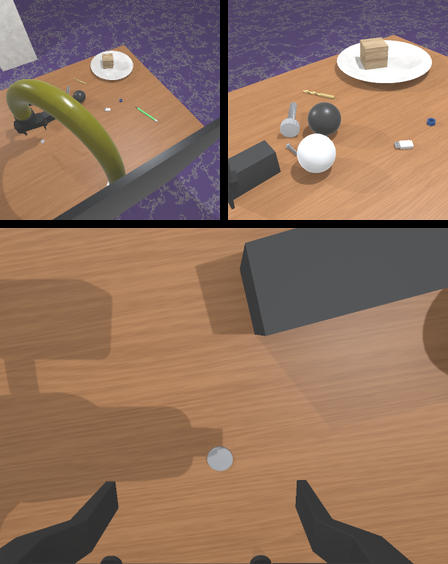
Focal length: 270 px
(1) What's the camera depth reading for the coin at (x=219, y=458)?
Solution: About 188 millimetres
(2) Quick one: the block at (x=337, y=273) nearer the lens than the spot at (x=436, y=359)?
Solution: Yes
(3) Can you tell how far the spot at (x=340, y=431) is from the camera?
Solution: About 185 millimetres
(4) From this vantage point, how far off is the spot at (x=122, y=300)?
Solution: About 166 millimetres
(5) Measure how far the coin at (x=219, y=458) and the block at (x=337, y=273) are from each other.
Solution: About 132 millimetres
